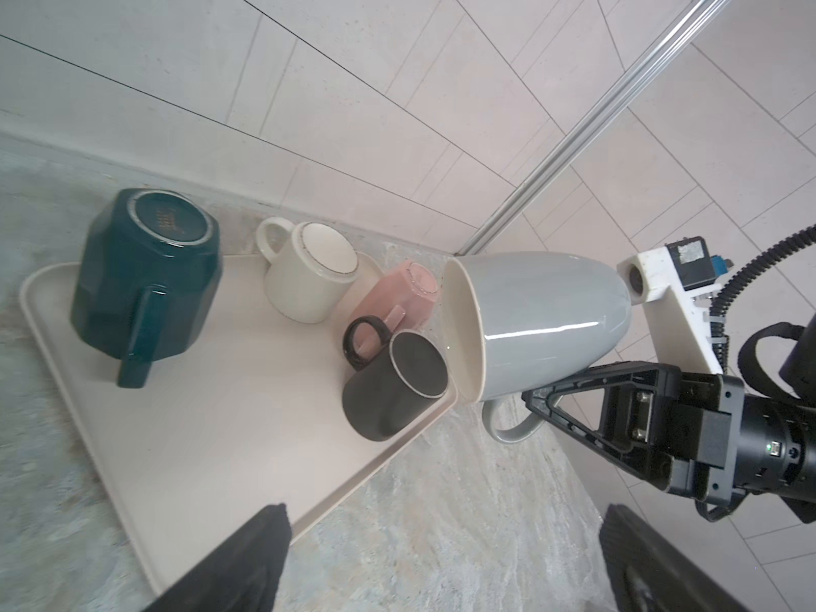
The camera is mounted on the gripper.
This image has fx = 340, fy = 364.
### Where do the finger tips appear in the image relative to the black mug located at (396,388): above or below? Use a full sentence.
In the image, the finger tips are below the black mug located at (396,388).

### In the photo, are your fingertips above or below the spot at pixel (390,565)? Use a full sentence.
In the photo, the fingertips are above the spot at pixel (390,565).

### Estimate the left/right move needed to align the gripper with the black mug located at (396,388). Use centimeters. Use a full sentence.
Lining my fingers up with the black mug located at (396,388) takes a sideways move of 5.0 centimeters to the left.

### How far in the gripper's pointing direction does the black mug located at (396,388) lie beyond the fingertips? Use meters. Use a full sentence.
The axial distance from the jaws to the black mug located at (396,388) is 0.205 meters.

